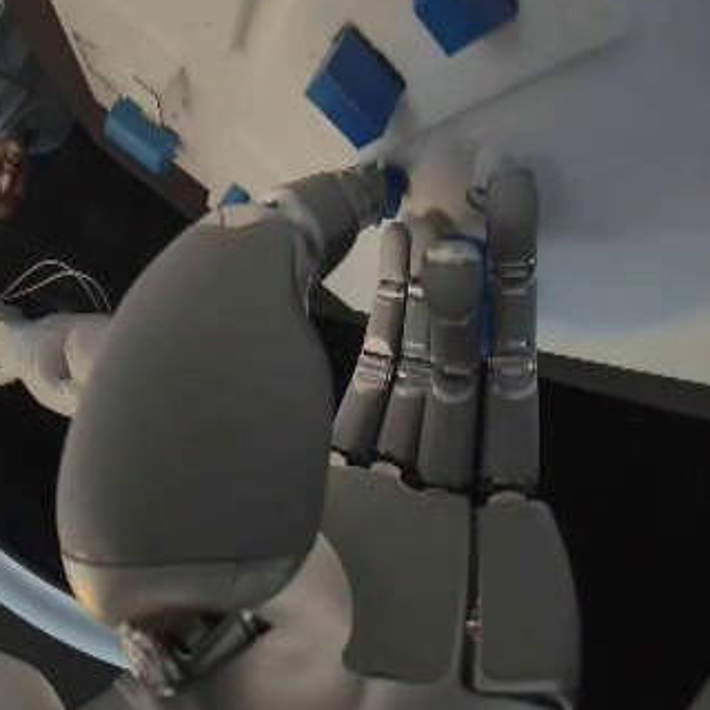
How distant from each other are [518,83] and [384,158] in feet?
0.205

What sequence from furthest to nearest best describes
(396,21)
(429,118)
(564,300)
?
(564,300), (429,118), (396,21)

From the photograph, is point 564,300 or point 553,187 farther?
point 564,300

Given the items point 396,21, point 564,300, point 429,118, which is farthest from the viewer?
point 564,300

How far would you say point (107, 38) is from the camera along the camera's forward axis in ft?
0.282

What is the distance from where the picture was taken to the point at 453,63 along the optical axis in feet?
0.185

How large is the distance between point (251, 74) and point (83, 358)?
0.979 ft

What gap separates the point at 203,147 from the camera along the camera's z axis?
0.182 m

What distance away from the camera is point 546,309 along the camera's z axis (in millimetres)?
144

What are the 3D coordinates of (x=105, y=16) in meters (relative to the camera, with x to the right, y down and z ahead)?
(-0.122, -0.131, 0.072)

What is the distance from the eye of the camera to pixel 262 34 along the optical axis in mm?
74

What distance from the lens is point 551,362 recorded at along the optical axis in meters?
0.230

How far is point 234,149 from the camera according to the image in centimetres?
16.3

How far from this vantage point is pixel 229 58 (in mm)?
90

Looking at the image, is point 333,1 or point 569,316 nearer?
point 333,1

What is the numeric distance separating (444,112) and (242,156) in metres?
0.146

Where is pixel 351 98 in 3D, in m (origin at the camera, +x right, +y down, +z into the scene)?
(0.001, -0.050, 0.062)

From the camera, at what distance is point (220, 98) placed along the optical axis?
0.118m

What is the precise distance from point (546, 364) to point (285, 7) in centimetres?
27.1

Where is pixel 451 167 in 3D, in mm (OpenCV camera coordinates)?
(36, -52, 96)

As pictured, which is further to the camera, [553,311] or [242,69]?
[553,311]

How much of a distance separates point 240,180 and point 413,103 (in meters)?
0.176
